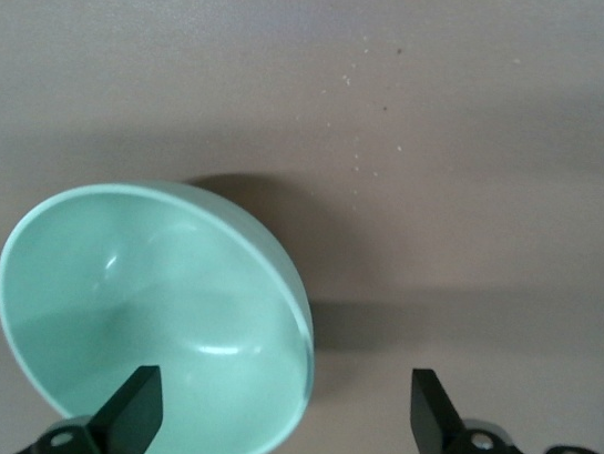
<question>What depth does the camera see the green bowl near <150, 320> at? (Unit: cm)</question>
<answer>22.9 cm</answer>
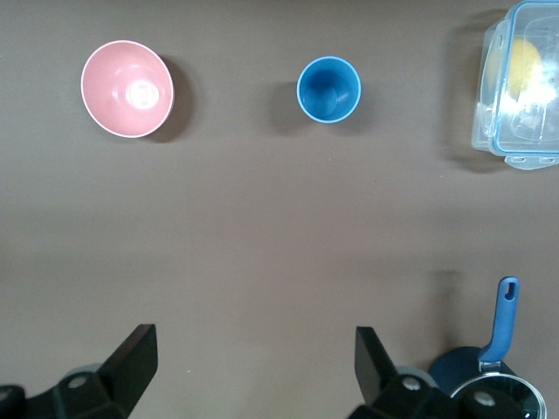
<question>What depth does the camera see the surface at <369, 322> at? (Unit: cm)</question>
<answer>61.5 cm</answer>
